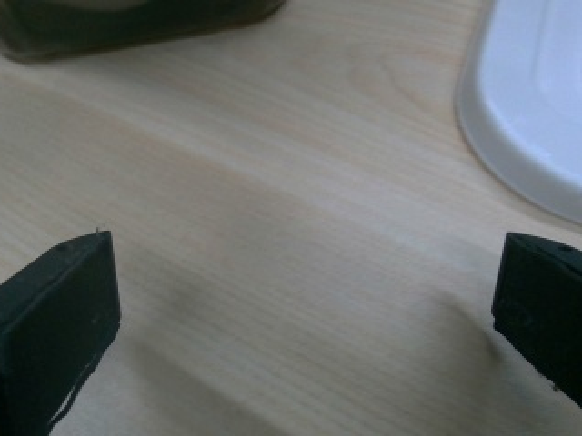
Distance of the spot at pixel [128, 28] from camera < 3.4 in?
No
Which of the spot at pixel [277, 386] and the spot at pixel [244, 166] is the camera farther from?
As for the spot at pixel [277, 386] and the spot at pixel [244, 166], the farther away is the spot at pixel [244, 166].
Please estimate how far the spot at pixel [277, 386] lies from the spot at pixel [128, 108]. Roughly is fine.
The segment joining the spot at pixel [277, 386] and the spot at pixel [128, 108] has a length of 4 in.
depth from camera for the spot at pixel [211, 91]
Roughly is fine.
The depth of the spot at pixel [211, 91] is 6 in.
